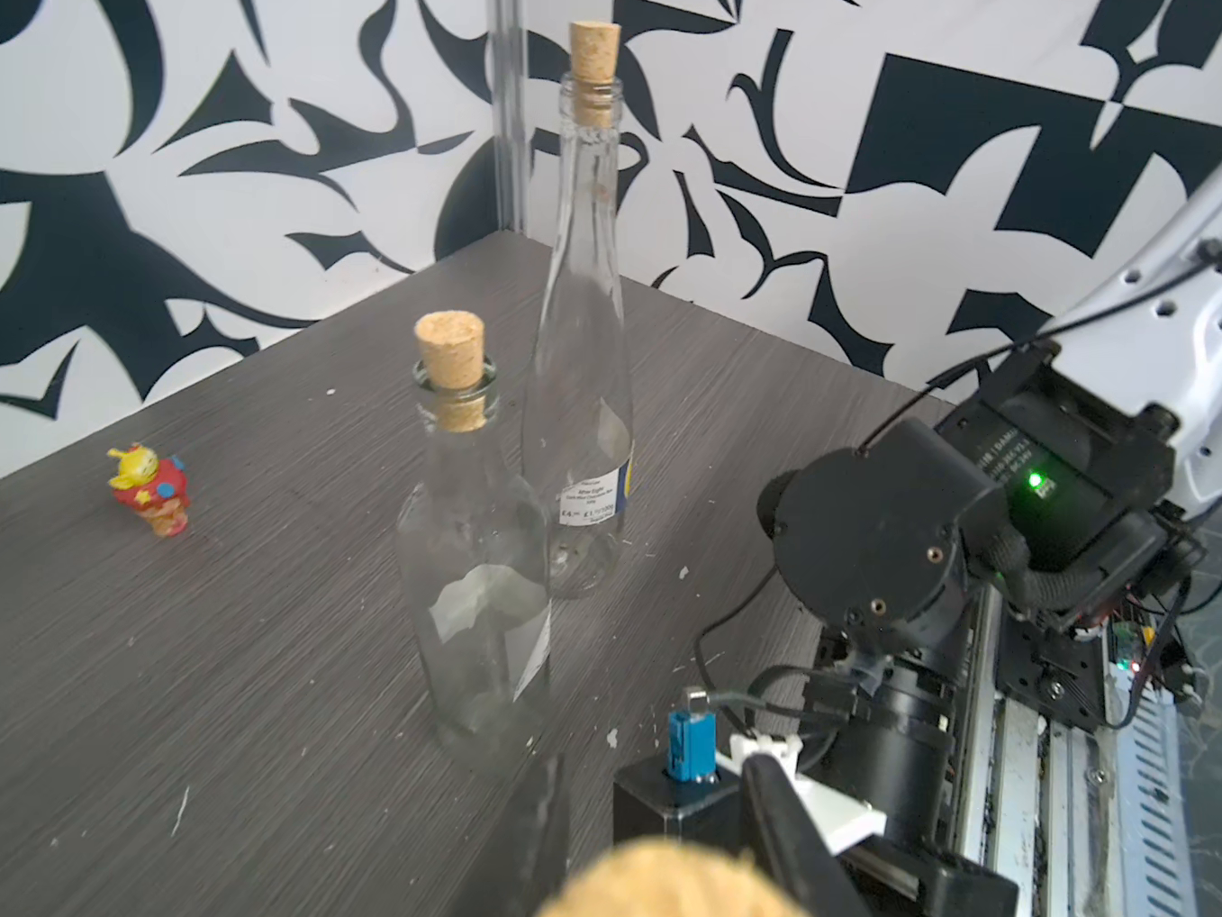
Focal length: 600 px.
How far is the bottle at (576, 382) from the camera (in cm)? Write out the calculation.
True size ≈ 33.4 cm
Edge pixels: (576, 23), (576, 596)
Size in the image = 596 - 23 = 573 px
Depth = focal length × true size / size in the image = 600 × 33.4 / 573 = 35.0 cm
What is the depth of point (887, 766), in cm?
22.1
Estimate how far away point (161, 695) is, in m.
0.374
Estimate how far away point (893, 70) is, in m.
0.616
